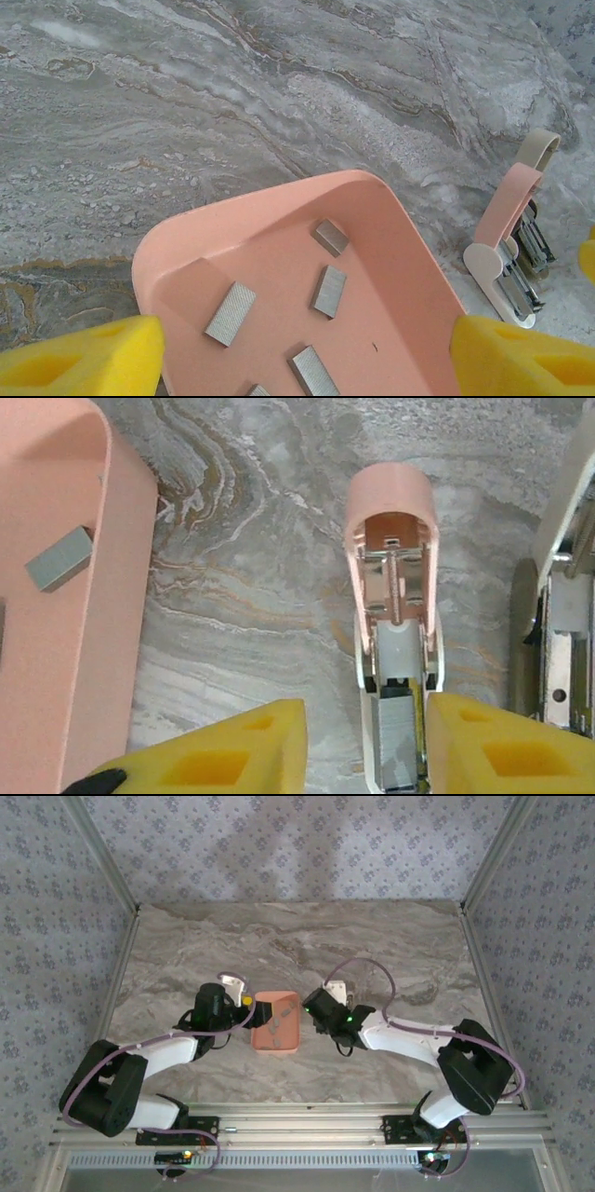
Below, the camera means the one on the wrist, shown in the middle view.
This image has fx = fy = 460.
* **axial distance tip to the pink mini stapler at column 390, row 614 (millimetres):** 48
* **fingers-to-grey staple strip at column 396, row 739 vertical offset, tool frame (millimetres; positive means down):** 42
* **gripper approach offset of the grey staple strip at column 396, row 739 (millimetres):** 33
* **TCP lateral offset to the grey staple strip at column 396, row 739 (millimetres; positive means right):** 10
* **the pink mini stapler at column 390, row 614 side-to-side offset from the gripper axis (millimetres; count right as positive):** 8
